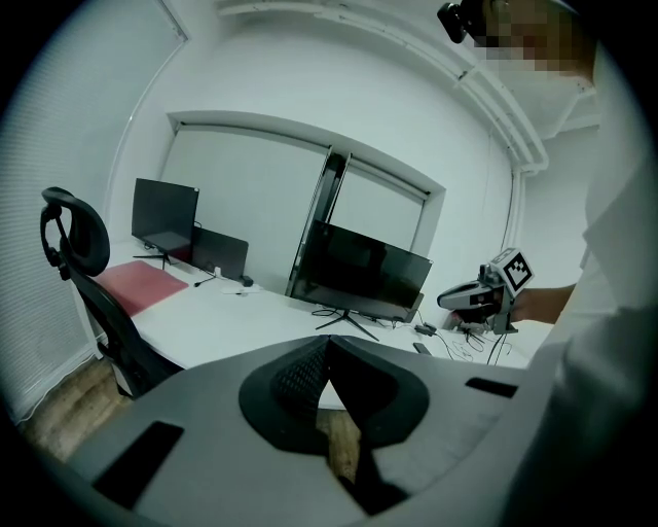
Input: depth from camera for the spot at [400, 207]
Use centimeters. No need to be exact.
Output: 111 cm
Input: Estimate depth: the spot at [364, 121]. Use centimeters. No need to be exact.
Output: 77 cm
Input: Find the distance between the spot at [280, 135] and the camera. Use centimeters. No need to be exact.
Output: 87 cm
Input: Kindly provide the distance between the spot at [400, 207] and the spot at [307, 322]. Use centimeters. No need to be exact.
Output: 105 cm
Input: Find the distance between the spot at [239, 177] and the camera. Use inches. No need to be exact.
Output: 35 in
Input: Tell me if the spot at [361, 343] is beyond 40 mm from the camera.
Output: yes
